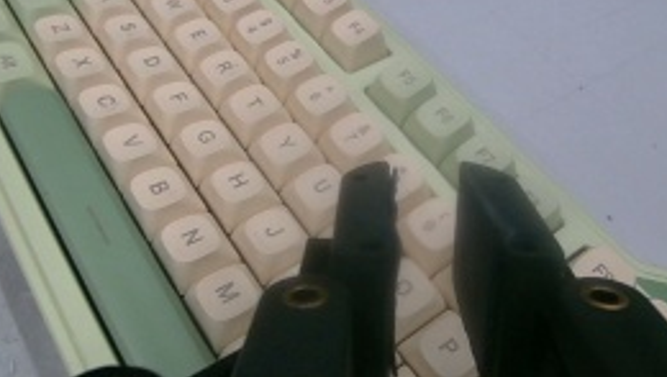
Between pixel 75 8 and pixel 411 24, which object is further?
pixel 411 24

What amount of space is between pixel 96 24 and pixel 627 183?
20.7cm

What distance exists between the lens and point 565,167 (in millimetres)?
218

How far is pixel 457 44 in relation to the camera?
257mm

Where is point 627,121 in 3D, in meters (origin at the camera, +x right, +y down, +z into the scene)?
(0.130, -0.030, 0.238)

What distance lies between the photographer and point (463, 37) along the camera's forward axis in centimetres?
26.1

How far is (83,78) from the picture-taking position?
180 millimetres

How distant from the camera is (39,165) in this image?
16.1cm

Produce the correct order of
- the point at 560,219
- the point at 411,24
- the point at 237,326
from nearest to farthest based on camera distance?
the point at 237,326 < the point at 560,219 < the point at 411,24

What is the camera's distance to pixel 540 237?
7.7 centimetres

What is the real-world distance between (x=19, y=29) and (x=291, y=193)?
116mm

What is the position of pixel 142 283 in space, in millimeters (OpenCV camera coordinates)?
(-47, 24, 142)

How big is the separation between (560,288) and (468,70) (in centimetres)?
18.9

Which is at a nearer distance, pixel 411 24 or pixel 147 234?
pixel 147 234

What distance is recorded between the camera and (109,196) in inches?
6.17

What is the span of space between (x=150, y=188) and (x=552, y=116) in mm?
167

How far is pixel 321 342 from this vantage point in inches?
2.54

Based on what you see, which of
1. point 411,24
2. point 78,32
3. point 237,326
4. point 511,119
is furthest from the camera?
point 411,24

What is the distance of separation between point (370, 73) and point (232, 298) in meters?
0.095

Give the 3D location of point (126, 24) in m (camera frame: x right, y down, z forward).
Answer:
(-0.070, -0.056, 0.196)

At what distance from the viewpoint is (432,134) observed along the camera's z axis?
0.171 metres

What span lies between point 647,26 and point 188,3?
233 mm

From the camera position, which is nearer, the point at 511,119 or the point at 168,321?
the point at 168,321
